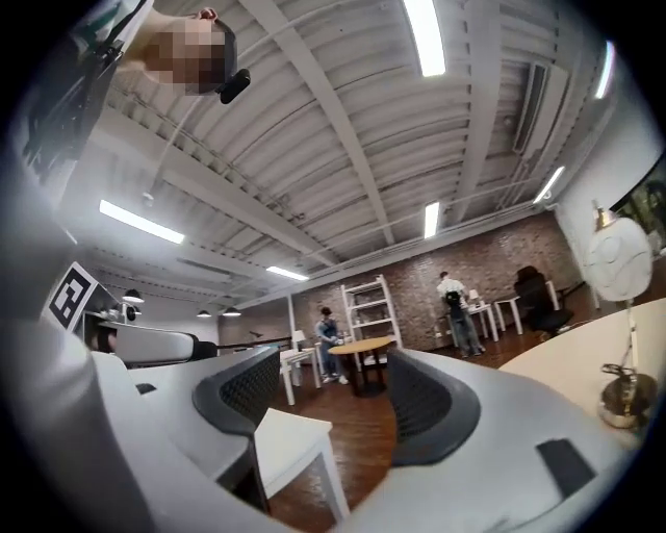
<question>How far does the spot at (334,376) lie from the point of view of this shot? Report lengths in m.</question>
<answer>2.94 m</answer>
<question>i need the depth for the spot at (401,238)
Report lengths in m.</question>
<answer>4.01 m</answer>
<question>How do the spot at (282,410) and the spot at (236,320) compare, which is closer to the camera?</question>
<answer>The spot at (282,410)</answer>
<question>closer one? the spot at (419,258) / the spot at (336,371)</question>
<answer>The spot at (336,371)</answer>
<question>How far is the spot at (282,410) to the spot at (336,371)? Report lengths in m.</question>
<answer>1.38 m</answer>
